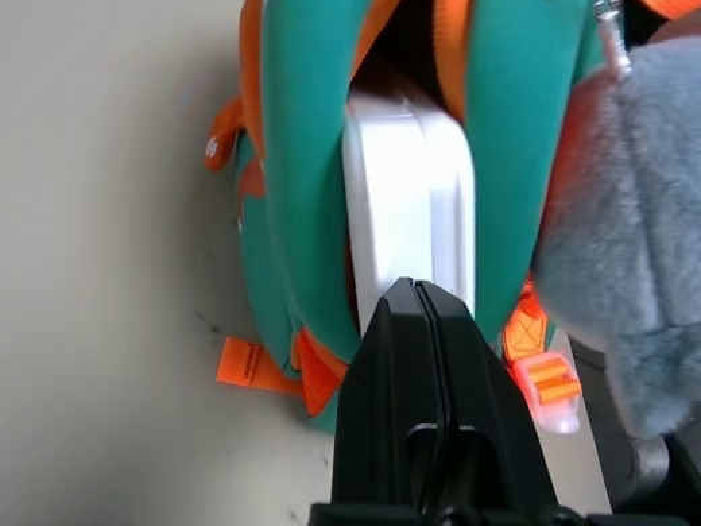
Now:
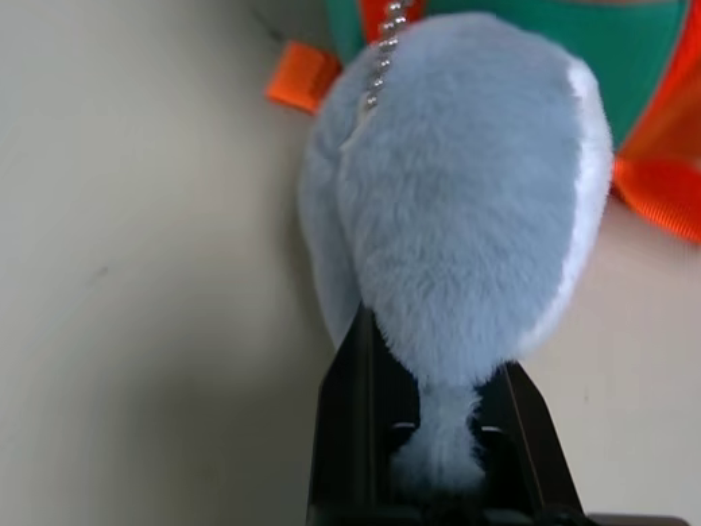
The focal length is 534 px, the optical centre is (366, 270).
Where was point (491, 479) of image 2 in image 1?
on the gripper
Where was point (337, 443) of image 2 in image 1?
on the gripper
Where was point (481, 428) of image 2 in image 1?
on the gripper
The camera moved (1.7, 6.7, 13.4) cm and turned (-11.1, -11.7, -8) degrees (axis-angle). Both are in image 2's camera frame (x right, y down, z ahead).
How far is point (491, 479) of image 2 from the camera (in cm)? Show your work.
Same point in image 1: it moves with the camera, so can't triangulate
Estimated depth ≈ 8.6 cm
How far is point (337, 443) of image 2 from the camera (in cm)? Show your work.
Same point in image 1: it moves with the camera, so can't triangulate
Estimated depth ≈ 7.9 cm
